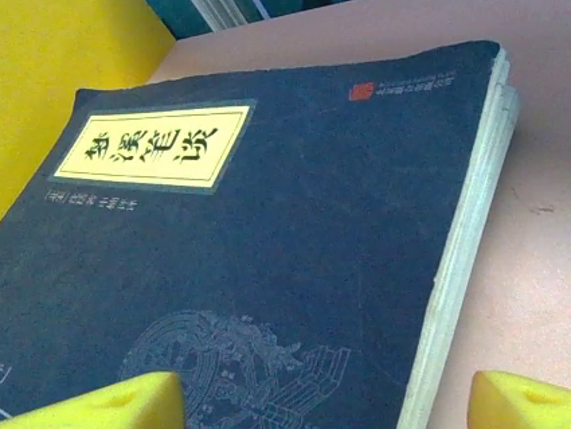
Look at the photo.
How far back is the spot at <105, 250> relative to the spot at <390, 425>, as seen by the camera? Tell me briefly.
by 7 cm
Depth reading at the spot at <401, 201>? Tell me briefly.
That's 12 cm.
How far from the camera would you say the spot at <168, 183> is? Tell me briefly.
17 cm from the camera.
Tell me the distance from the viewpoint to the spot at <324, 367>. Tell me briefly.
Looks like 11 cm.
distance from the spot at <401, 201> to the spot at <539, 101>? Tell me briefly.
About 6 cm, straight-line.
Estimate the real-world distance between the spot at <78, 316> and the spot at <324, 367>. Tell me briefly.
Straight line: 8 cm.
